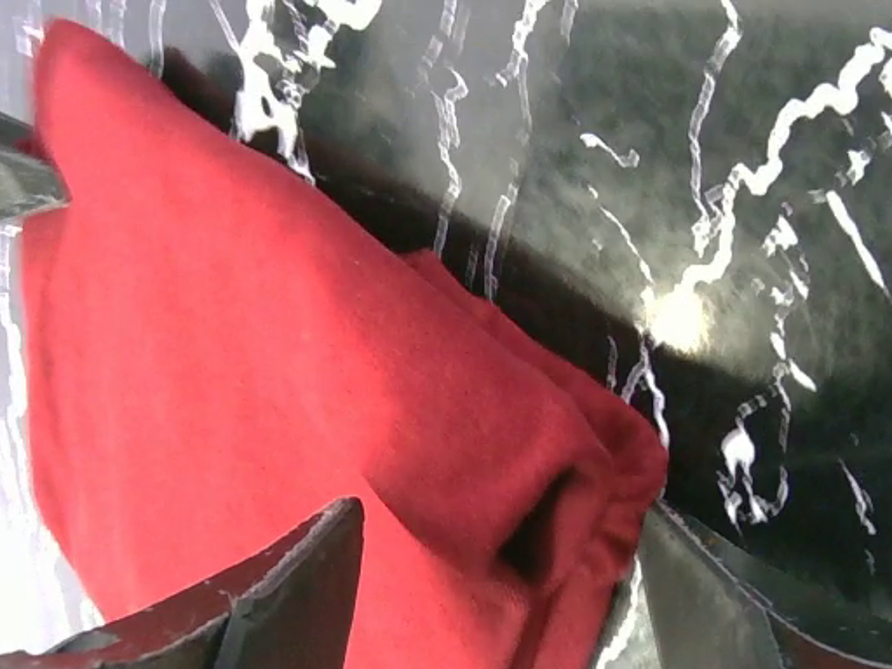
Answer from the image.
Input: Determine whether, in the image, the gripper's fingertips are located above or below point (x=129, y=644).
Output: Above
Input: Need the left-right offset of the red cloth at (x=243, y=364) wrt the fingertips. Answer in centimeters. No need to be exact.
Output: Left by 7 cm
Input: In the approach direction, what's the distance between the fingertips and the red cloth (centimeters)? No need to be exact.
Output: Approx. 6 cm
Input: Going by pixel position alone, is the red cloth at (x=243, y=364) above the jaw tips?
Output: Yes
